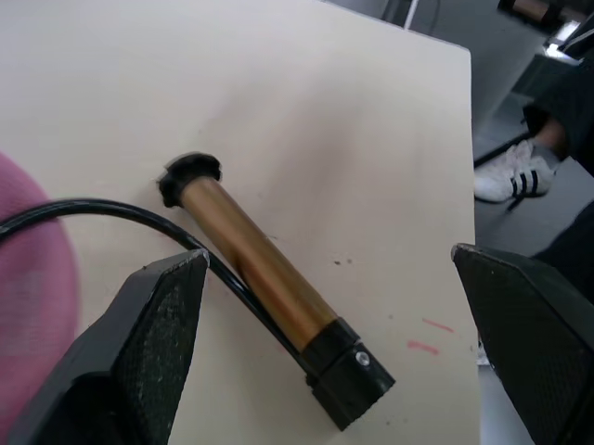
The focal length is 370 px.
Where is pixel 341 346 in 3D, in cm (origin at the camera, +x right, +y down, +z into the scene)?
(2.0, 5.9, 17.2)

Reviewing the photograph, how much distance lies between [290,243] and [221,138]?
0.115 m

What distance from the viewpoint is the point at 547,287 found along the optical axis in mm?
69

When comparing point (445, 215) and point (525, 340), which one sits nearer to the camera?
point (525, 340)

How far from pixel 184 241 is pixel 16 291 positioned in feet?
0.306

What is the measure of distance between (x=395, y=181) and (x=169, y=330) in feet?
0.874

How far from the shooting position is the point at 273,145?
312 mm

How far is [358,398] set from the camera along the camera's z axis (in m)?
0.164

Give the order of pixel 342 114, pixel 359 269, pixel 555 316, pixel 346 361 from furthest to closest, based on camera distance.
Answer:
pixel 342 114, pixel 359 269, pixel 346 361, pixel 555 316

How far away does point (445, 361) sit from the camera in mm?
214

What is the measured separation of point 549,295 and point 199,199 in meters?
0.193

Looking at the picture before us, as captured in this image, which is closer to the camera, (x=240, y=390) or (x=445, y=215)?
(x=240, y=390)

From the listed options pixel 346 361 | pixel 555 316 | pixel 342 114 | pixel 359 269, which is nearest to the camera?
pixel 555 316

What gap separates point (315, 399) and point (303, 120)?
240 mm

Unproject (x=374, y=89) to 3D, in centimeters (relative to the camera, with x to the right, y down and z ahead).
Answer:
(8.4, -14.5, 40.3)

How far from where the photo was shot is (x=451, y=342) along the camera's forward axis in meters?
0.223

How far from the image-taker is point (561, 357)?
0.204 ft

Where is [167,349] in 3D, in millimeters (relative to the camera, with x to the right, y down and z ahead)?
(-26, 25, 73)

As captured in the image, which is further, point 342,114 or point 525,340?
point 342,114

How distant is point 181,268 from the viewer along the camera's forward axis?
0.084 metres

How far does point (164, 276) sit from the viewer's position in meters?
0.076

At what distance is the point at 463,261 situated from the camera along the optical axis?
98 mm

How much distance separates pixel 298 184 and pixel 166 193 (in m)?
0.100
